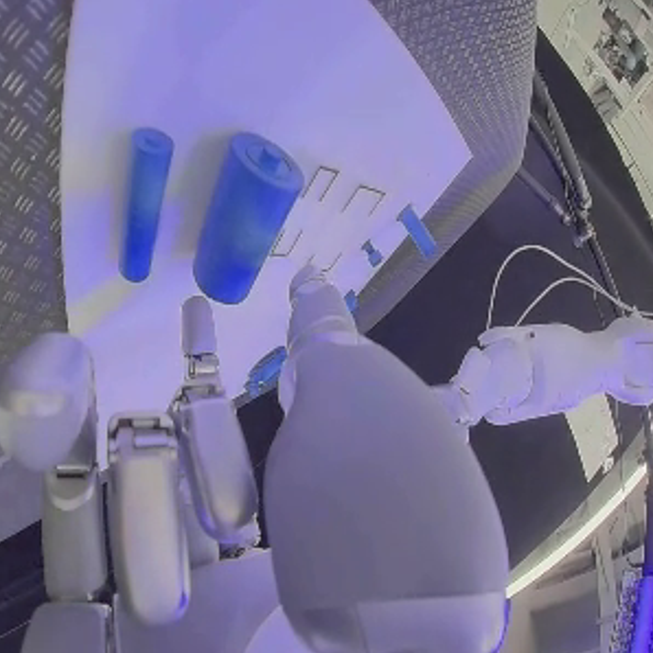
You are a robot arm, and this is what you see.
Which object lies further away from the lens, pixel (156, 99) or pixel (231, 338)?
pixel (231, 338)
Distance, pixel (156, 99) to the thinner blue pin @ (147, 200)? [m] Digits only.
0.027
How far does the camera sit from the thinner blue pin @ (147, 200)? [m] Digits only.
0.084
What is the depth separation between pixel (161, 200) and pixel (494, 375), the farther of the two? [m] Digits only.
0.292
